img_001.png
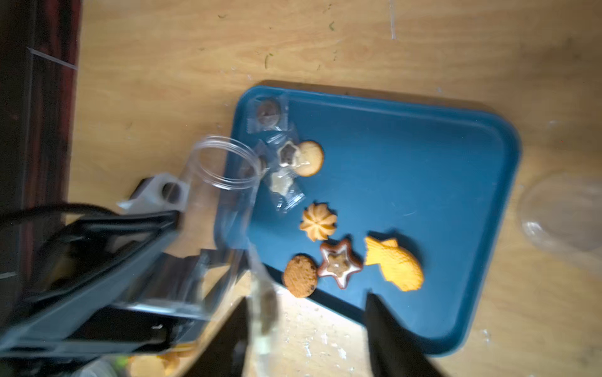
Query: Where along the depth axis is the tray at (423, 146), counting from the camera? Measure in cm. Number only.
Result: 21.3
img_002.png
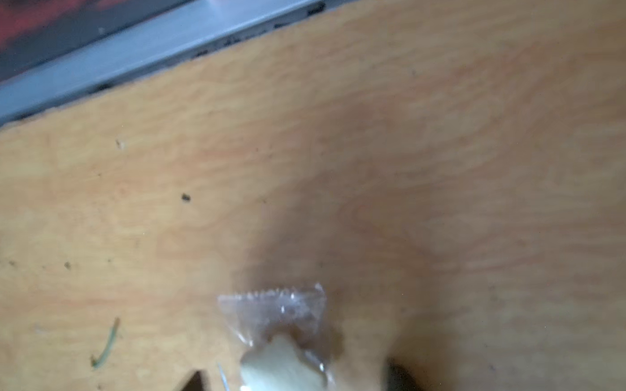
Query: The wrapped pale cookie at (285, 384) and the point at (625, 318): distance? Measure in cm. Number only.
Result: 9.8
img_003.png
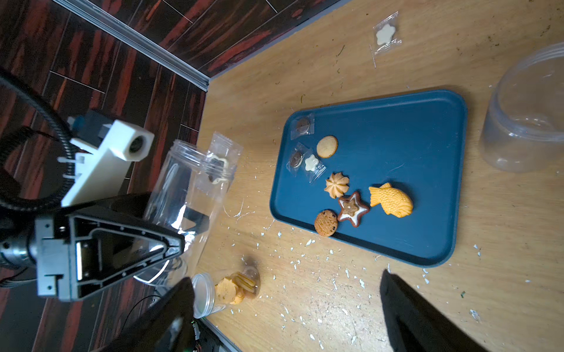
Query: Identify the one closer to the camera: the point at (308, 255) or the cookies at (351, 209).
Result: cookies at (351, 209)
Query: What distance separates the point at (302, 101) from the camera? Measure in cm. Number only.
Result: 44.0
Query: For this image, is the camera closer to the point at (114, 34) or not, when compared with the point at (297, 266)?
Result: no
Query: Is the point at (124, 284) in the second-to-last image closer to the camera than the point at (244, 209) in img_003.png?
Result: yes
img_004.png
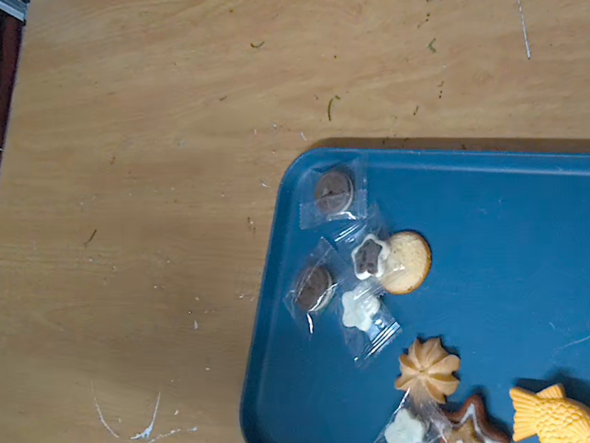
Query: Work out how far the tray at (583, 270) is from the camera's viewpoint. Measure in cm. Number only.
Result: 24.4
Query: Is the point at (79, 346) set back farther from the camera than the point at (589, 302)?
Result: yes
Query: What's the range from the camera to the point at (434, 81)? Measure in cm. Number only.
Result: 33.8
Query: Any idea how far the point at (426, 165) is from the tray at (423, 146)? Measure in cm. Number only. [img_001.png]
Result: 1.8
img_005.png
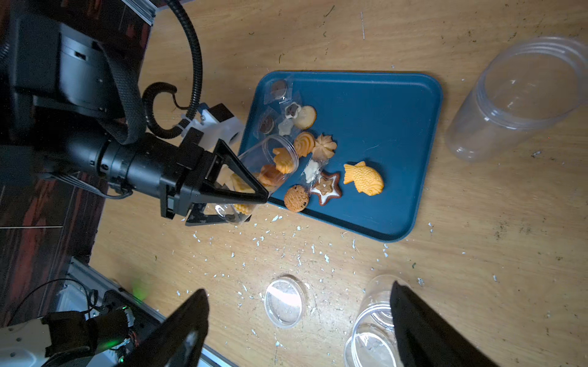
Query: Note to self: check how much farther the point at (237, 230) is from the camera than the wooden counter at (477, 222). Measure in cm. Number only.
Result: 13.5
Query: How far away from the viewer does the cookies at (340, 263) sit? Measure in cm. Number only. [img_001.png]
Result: 22.4
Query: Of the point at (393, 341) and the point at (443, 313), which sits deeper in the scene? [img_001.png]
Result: point at (443, 313)
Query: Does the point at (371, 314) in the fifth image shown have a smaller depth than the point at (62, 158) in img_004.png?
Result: yes
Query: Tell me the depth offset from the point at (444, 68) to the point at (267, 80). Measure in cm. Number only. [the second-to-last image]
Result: 10.9
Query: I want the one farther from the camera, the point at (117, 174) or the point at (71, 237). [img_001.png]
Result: point at (117, 174)
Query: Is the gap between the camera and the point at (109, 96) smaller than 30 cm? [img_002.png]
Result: yes
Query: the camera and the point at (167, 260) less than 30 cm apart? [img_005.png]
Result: no
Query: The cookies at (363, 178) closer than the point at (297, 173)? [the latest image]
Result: yes
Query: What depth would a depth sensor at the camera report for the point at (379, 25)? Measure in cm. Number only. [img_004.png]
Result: 38.1
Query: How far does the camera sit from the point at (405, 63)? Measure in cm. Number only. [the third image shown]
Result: 31.4
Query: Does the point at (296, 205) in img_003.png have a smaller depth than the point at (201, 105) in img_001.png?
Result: no
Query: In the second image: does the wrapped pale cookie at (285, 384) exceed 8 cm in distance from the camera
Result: yes
